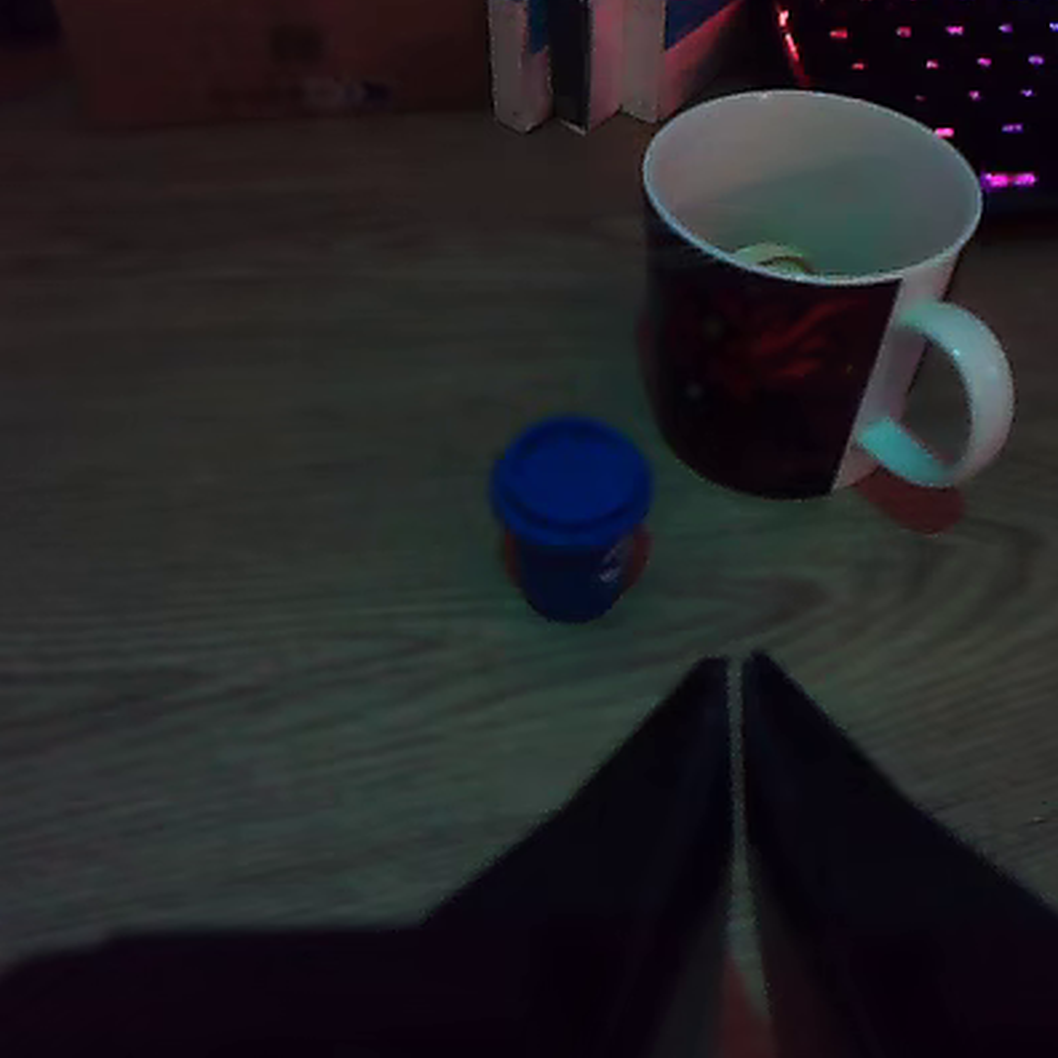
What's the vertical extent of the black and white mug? 78 millimeters
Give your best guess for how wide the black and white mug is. 71 millimeters
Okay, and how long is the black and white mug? 105 millimeters
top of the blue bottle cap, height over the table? 42 millimeters
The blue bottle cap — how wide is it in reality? 35 millimeters
